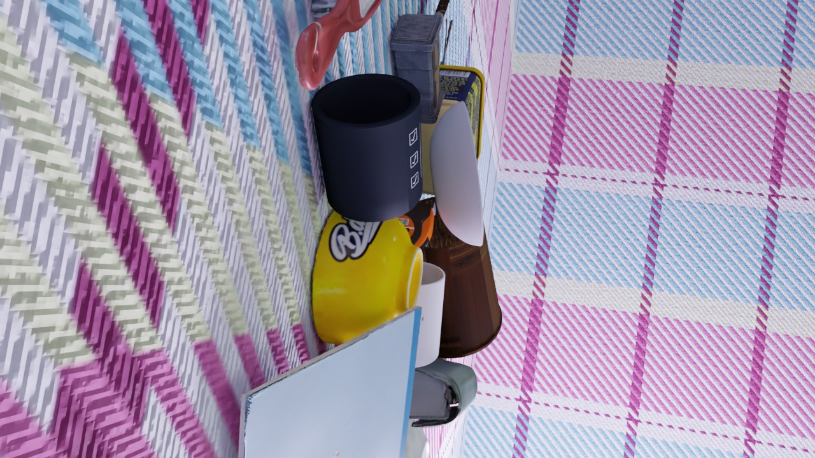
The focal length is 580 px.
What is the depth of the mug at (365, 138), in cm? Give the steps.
Opposite edges: (365, 73), (365, 221)
Actual size ~ 10.6 cm
Size in the image = 221 - 73 = 148 px
Distance = focal length * actual size / size in the image = 580 * 10.6 / 148 = 41.5 cm
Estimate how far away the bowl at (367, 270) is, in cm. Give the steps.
Opposite edges: (335, 211), (335, 345)
Actual size ~ 10.9 cm
Size in the image = 345 - 211 = 134 px
Distance = focal length * actual size / size in the image = 580 * 10.9 / 134 = 47.2 cm
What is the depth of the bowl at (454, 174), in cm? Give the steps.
Opposite edges: (455, 103), (473, 245)
Actual size ~ 14.8 cm
Size in the image = sqrt((473 - 455)**2 + (245 - 103)**2) = 143 px
Distance = focal length * actual size / size in the image = 580 * 14.8 / 143 = 60.0 cm
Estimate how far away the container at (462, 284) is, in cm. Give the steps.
Opposite edges: (437, 212), (459, 357)
Actual size ~ 18.3 cm
Size in the image = sqrt((459 - 437)**2 + (357 - 212)**2) = 147 px
Distance = focal length * actual size / size in the image = 580 * 18.3 / 147 = 72.2 cm
